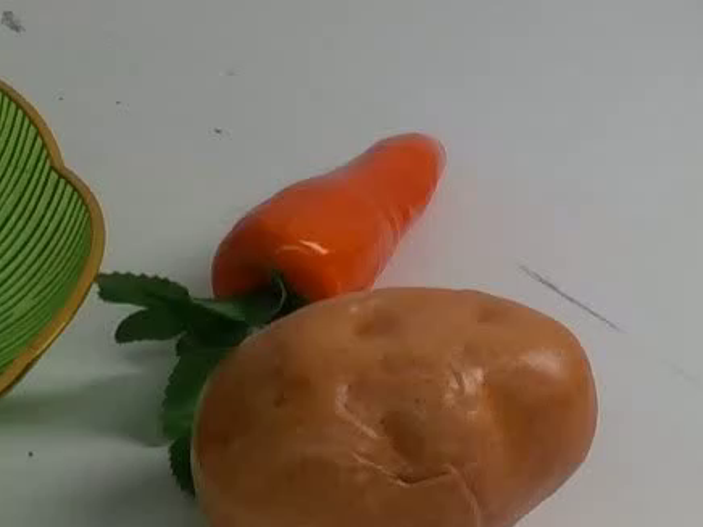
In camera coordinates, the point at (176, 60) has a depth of 56.4 centimeters.
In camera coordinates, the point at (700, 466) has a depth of 39.9 centimeters.
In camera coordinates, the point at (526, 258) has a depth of 47.8 centimeters.
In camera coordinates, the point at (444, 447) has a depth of 30.7 centimeters.
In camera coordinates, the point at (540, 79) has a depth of 59.9 centimeters.
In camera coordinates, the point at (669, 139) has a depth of 56.8 centimeters.
